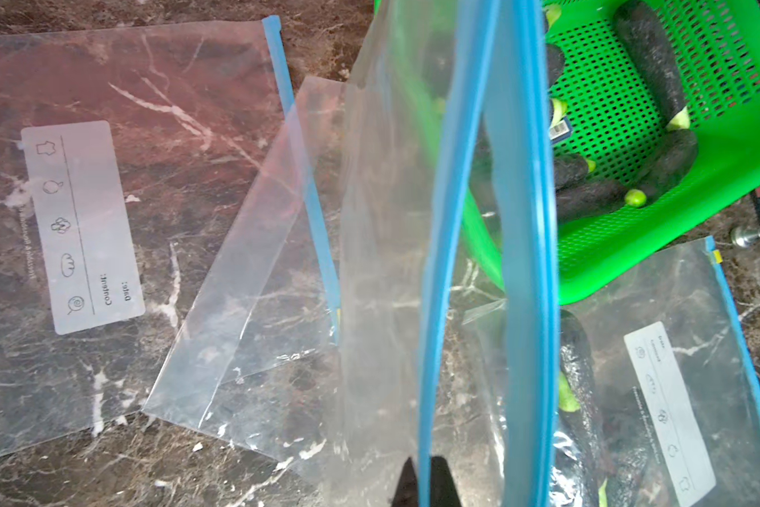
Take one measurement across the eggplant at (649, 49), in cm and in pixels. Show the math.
Actual span: about 13.9 cm
Opposite edges: (624, 3), (689, 120)
Apparent span = sqrt((689 - 624)^2 + (120 - 3)^2) = 134 px
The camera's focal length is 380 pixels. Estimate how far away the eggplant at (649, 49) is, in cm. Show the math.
Depth = focal length * actual span / apparent span = 380 * 13.9 / 134 = 39.4 cm
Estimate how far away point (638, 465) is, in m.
0.331
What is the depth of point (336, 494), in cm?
29.1
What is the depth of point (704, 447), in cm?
34.9
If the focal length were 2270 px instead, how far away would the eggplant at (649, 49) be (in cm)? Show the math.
Depth = focal length * actual span / apparent span = 2270 * 13.9 / 134 = 235.5 cm
